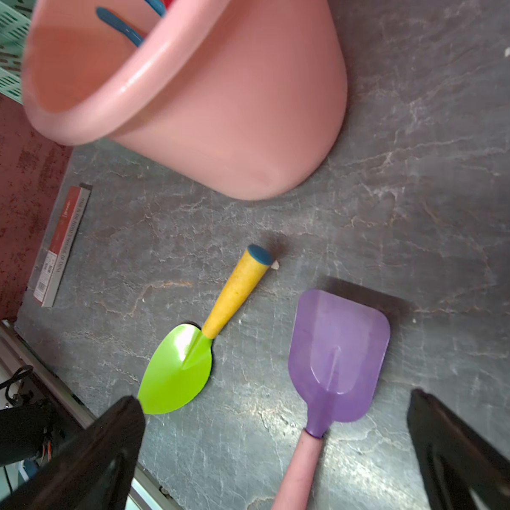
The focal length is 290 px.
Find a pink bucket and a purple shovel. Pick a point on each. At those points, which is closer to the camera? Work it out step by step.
Pink bucket: pixel (224, 100), depth ~ 15.6 cm
Purple shovel: pixel (341, 337), depth ~ 22.3 cm
Comparison: 15.6 < 22.3
Answer: pink bucket
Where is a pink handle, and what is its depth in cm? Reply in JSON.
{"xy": [295, 487], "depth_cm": 20.8}
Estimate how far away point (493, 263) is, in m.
0.194
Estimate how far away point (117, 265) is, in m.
0.408
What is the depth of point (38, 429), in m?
0.377
